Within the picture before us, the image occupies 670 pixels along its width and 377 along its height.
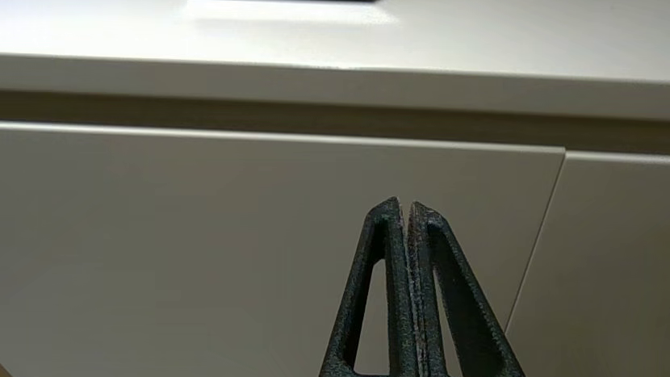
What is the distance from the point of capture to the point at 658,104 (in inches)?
11.64

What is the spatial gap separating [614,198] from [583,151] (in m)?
0.048

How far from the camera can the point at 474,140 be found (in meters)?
0.330

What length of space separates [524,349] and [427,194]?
8.55 inches

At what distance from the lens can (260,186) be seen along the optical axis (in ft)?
1.121

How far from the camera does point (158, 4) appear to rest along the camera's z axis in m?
0.350

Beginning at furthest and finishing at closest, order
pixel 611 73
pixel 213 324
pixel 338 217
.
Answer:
pixel 213 324 → pixel 338 217 → pixel 611 73

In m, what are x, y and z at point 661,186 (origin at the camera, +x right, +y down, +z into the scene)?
(0.214, -0.002, 0.333)

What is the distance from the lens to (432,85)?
30.5 cm

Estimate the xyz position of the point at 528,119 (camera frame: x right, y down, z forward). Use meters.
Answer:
(0.117, -0.042, 0.317)

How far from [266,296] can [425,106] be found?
0.199 metres

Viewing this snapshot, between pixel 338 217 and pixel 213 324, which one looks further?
pixel 213 324

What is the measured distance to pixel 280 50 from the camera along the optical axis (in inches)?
11.93

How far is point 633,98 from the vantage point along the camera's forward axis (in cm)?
29.5

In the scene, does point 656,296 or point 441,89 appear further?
point 656,296

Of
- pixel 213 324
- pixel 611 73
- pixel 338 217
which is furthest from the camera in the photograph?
pixel 213 324

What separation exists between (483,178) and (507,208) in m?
0.034

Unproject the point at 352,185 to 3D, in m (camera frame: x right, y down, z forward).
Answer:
(0.012, -0.002, 0.343)

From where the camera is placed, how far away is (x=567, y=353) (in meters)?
0.468

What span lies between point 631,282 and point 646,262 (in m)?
0.024

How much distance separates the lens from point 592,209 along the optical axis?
35.4 cm

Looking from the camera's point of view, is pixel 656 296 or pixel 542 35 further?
pixel 656 296

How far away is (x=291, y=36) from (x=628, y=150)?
0.218m
